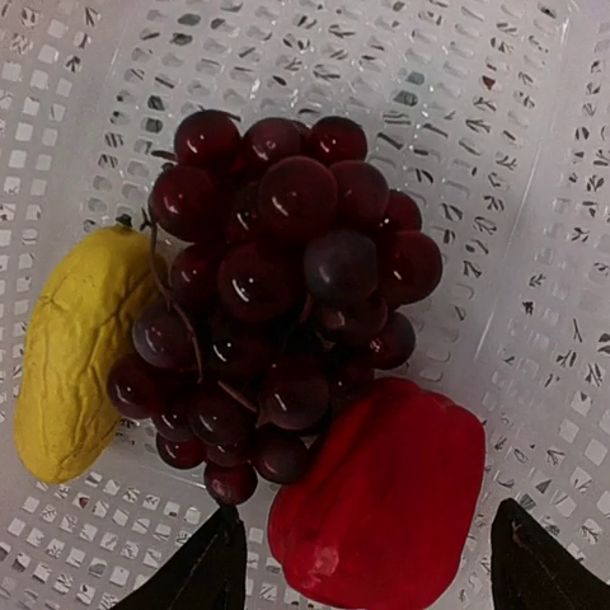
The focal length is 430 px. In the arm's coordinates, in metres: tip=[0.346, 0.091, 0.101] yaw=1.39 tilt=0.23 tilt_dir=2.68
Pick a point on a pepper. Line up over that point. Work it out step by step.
Pepper: pixel (369, 533)
Where the gripper would land: (358, 444)
Gap right in the picture ~ 0.001 m
Gap up in the picture ~ -0.024 m
Picture right, in the arm's axes = (cos(yaw), sin(yaw)) = (cos(1.39), sin(1.39)) = (0.180, 0.984)
Picture up, in the arm's axes = (-sin(yaw), cos(yaw)) = (-0.984, 0.180)
Move = gap right * picture right + gap up * picture up = 0.001 * (0.180, 0.984) + (-0.024) * (-0.984, 0.180) = (0.024, -0.003) m
Target = tip + move = (0.346, 0.091) + (0.024, -0.003) = (0.370, 0.088) m
Distance to move = sqrt(0.024**2 + (-0.003)**2) = 0.024 m
Lined up before the move (within 0.02 m)? 0.024 >= 0.02, so no
